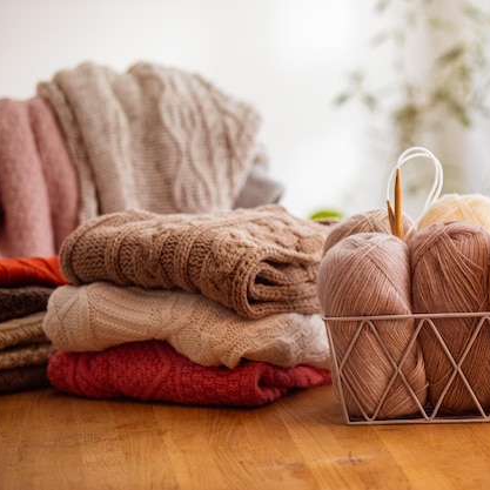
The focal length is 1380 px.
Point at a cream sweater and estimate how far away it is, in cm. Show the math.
Pixel: (180, 327)
Endpoints: (48, 310), (328, 346)
Apparent size = √((328 - 48)² + (346 - 310)²) = 282 px
Physical size ≈ 25.4 cm
Distance = focal length × physical size / apparent size = 1380 × 25.4 / 282 = 124.3 cm
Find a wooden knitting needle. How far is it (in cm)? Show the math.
Pixel: (398, 206)
Endpoints: (397, 167), (401, 239)
Apparent size = √((401 - 397)² + (239 - 167)²) = 72 px
Physical size ≈ 6.2 cm
Distance = focal length × physical size / apparent size = 1380 × 6.2 / 72 = 118.8 cm
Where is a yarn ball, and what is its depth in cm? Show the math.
Pixel: (456, 292)
Endpoints: (447, 223), (465, 411)
Apparent size = √((465 - 447)² + (411 - 223)²) = 189 px
Physical size ≈ 15.4 cm
Distance = focal length × physical size / apparent size = 1380 × 15.4 / 189 = 112.4 cm
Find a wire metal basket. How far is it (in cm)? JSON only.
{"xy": [482, 326], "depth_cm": 111.5}
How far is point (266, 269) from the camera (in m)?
1.222
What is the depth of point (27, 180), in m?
1.490
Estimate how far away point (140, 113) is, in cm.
159.7
